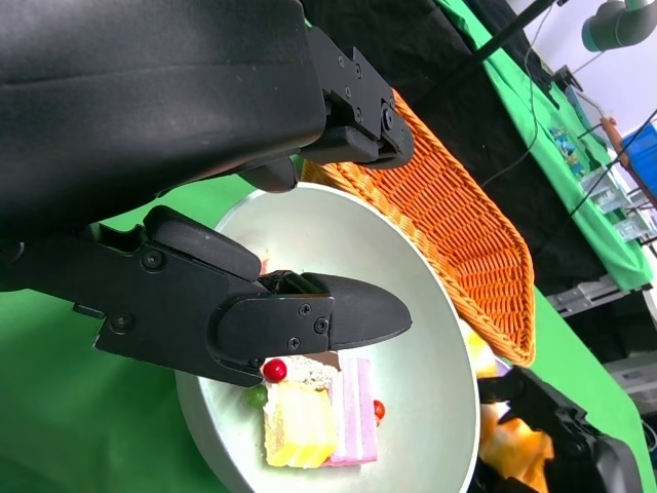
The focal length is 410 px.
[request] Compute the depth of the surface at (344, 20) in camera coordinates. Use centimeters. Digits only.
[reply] 83.9
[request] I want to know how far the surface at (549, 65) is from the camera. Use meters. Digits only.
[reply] 1.489
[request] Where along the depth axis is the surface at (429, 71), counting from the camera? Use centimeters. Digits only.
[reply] 85.3
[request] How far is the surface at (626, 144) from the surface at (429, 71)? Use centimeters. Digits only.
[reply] 53.2
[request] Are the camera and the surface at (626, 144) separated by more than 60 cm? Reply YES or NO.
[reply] YES
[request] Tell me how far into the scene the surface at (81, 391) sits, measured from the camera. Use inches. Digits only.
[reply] 8.2
